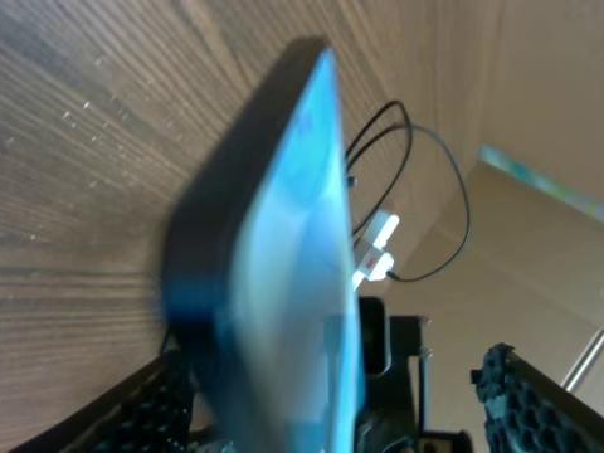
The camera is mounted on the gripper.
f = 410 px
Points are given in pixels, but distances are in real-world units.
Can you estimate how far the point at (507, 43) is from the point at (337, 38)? 449 millimetres
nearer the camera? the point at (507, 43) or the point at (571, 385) the point at (507, 43)
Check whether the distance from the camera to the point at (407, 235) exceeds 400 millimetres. yes
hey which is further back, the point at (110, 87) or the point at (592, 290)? the point at (592, 290)
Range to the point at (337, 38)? 340 millimetres
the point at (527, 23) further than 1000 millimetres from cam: no
